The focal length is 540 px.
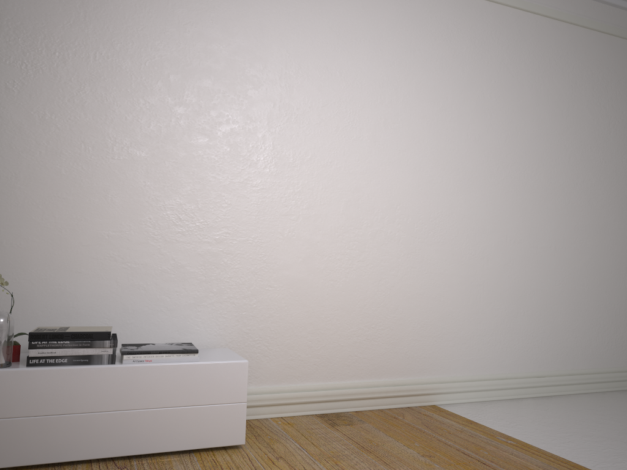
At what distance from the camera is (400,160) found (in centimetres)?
364

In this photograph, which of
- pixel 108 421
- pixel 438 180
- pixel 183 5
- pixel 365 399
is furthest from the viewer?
pixel 438 180

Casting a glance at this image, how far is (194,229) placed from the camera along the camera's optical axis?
10.1 feet

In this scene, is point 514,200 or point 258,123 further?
point 514,200

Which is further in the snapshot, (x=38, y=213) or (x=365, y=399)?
(x=365, y=399)

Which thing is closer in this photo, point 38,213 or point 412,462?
point 412,462

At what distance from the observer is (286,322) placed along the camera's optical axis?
3267mm

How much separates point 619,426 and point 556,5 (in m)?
3.14

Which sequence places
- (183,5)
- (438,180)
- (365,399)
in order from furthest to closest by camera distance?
(438,180)
(365,399)
(183,5)

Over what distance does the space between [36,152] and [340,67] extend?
184cm

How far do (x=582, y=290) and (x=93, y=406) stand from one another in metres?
3.53

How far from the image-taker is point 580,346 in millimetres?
4190

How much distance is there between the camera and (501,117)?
400 centimetres

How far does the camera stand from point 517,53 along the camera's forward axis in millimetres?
4100

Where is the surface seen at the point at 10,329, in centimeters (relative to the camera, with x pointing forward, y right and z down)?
(229, -137, 40)

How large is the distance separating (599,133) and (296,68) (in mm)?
2598

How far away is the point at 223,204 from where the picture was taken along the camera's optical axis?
3.16 m

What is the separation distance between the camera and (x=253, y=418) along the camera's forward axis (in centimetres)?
314

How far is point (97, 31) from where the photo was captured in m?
2.94

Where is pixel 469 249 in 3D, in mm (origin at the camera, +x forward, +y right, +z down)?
(3825, 946, 97)

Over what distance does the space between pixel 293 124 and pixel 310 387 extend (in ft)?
5.30

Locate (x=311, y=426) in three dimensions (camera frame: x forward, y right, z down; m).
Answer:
(3.03, -0.13, 1.07)

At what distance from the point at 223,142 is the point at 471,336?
2.13 meters
